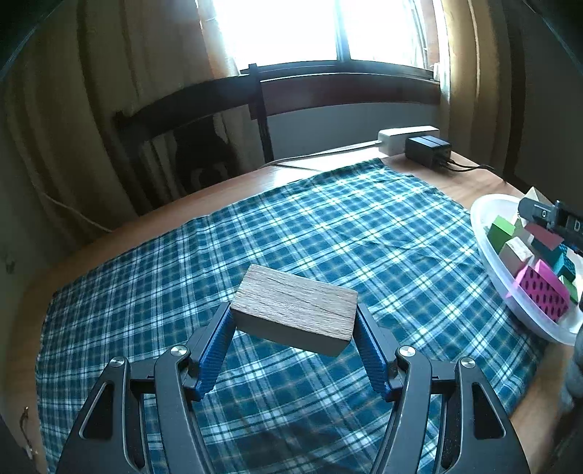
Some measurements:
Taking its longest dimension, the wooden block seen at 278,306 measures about 5.8 cm.
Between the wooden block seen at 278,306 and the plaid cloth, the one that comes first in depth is the wooden block.
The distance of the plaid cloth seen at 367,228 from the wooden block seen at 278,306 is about 16.5 cm.
